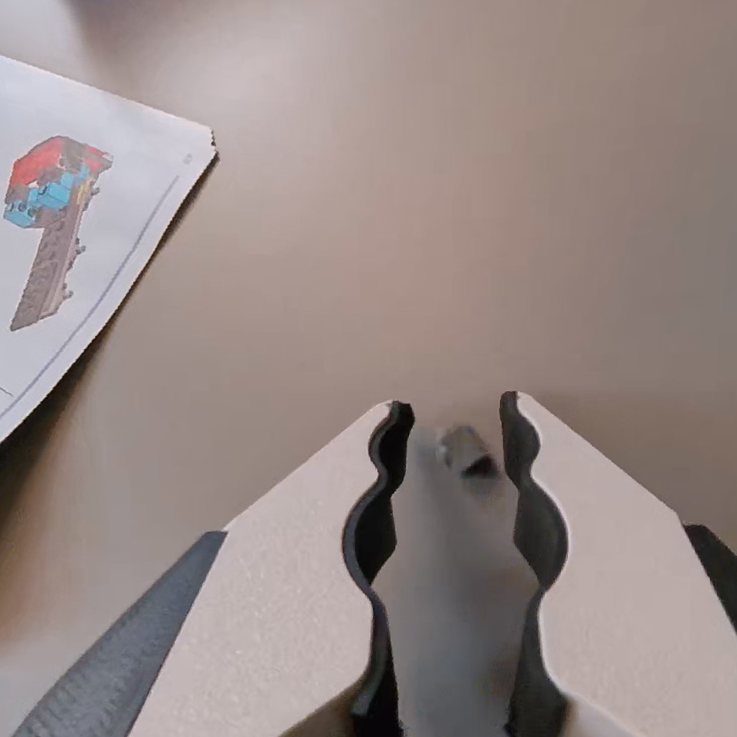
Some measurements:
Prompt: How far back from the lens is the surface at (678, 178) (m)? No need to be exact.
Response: about 0.16 meters

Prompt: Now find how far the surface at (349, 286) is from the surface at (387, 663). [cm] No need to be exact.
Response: about 12 centimeters

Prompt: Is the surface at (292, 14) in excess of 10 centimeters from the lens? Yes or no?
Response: yes

